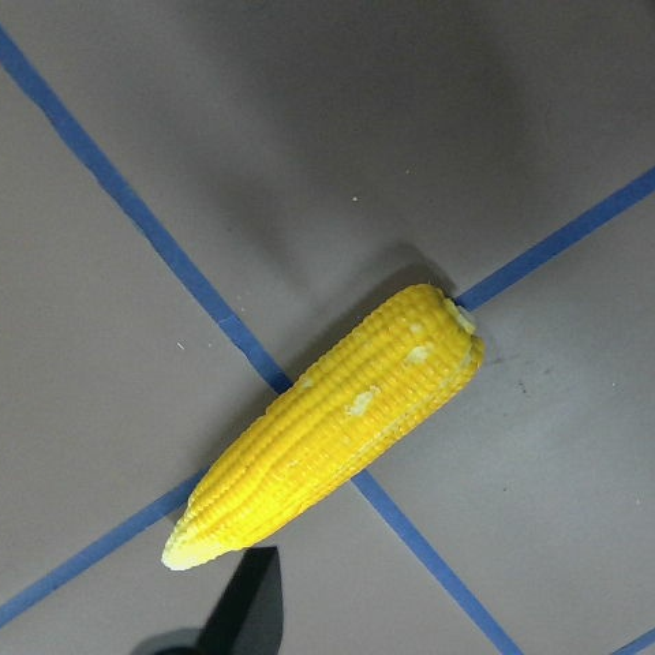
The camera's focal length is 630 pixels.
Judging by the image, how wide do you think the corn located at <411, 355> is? 4.7 centimeters
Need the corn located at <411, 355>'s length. 18.0 centimeters
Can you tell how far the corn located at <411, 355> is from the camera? 25.6 centimeters
